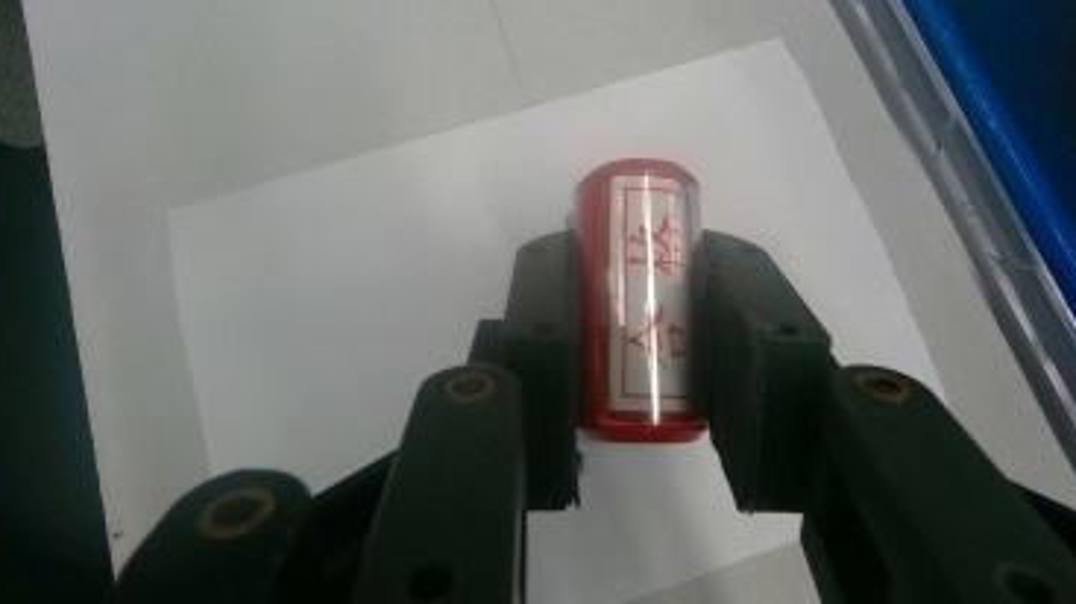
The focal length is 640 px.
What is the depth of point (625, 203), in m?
0.097
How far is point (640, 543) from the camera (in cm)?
12.5
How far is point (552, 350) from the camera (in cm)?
7.6
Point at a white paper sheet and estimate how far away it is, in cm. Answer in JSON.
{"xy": [344, 262], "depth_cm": 13.6}
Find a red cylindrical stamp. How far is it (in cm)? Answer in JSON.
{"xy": [637, 230], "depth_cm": 9.5}
